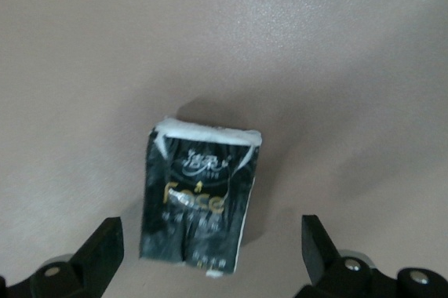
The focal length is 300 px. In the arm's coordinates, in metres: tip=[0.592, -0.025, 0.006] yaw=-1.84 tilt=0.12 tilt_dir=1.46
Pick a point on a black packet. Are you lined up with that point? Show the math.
Black packet: pixel (200, 178)
Where the gripper would land: (212, 221)
Gap right in the picture ≈ -0.004 m
Gap up in the picture ≈ 0.028 m
Picture right, in the arm's axes = (cos(yaw), sin(yaw)) = (cos(-1.84), sin(-1.84)) = (-0.266, -0.964)
Picture up, in the arm's axes = (-sin(yaw), cos(yaw)) = (0.964, -0.266)
Move = gap right × picture right + gap up × picture up = -0.004 × (-0.266, -0.964) + 0.028 × (0.964, -0.266) = (0.028, -0.004) m
Goal = tip + move = (0.592, -0.025) + (0.028, -0.004) = (0.620, -0.029) m
Length of the move = √(0.028² + (-0.004)²) = 0.028 m
Lined up (within 0.02 m)? 0.028 ≥ 0.02, so no
